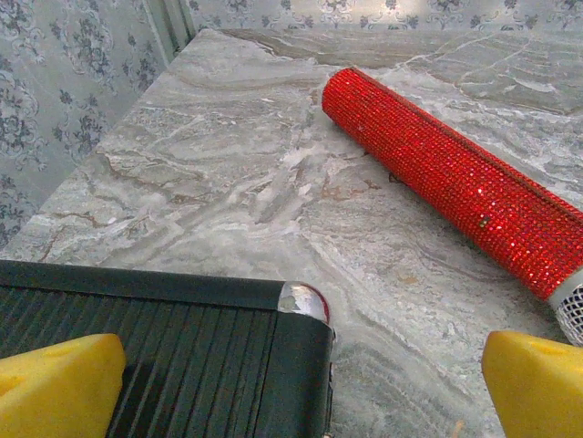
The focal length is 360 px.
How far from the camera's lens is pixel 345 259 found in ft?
0.635

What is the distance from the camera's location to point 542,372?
0.071 metres

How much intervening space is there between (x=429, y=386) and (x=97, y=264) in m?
0.187

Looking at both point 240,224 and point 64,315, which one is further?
point 240,224

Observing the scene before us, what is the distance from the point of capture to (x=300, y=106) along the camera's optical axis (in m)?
0.294

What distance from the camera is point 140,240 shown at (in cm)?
21.7

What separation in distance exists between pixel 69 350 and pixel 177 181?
18.0cm

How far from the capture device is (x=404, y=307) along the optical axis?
17.3 centimetres

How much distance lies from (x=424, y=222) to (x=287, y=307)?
0.127 meters

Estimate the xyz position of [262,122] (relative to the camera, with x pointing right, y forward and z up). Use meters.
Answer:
(-0.026, 0.284, 0.077)

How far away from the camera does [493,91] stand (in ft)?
0.927

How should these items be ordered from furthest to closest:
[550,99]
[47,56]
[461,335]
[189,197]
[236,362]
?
[47,56], [550,99], [189,197], [461,335], [236,362]

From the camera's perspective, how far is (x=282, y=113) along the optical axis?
0.951 feet

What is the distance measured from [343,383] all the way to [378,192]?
0.379 ft

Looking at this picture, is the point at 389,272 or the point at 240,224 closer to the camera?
the point at 389,272

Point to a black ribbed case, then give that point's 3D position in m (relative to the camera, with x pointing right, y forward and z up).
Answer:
[174, 350], at (-0.035, 0.101, -0.037)

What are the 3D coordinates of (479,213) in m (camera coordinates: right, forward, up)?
(0.086, 0.167, 0.003)

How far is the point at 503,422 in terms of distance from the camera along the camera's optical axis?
0.086m
